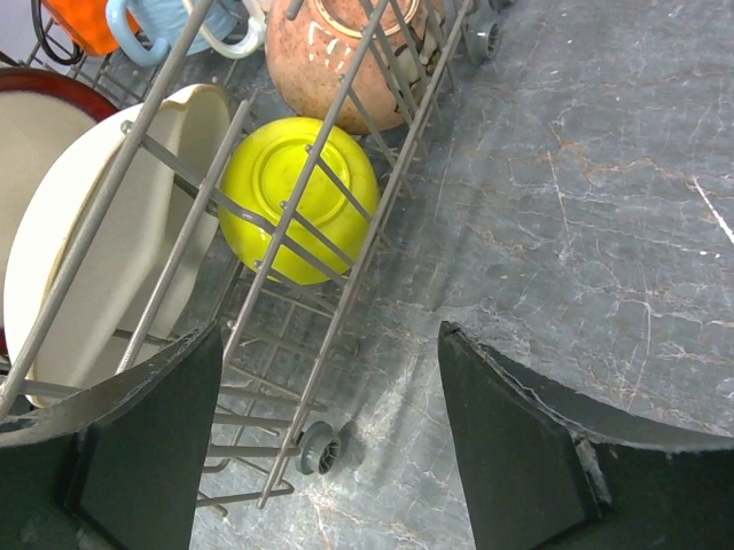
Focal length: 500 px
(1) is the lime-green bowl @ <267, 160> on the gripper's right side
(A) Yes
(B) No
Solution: (B) No
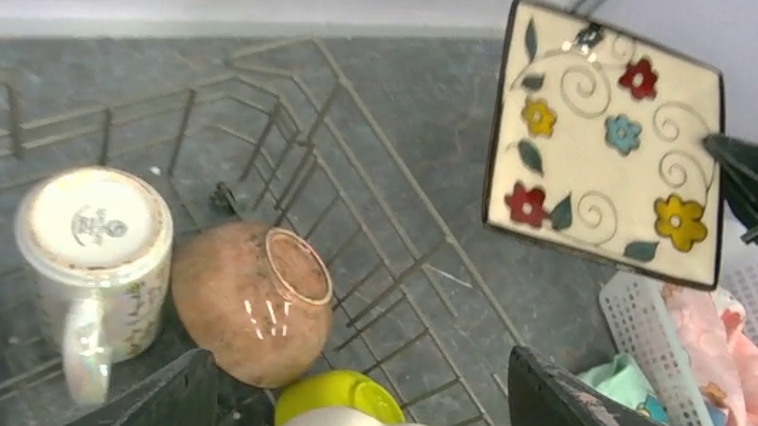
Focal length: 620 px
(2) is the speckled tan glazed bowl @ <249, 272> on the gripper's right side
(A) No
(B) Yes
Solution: (A) No
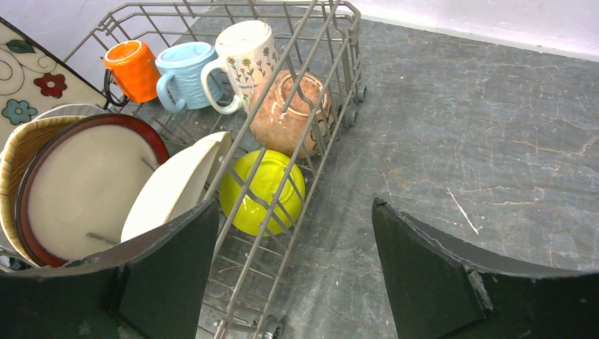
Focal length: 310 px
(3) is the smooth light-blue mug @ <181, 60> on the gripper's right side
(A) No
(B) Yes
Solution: (A) No
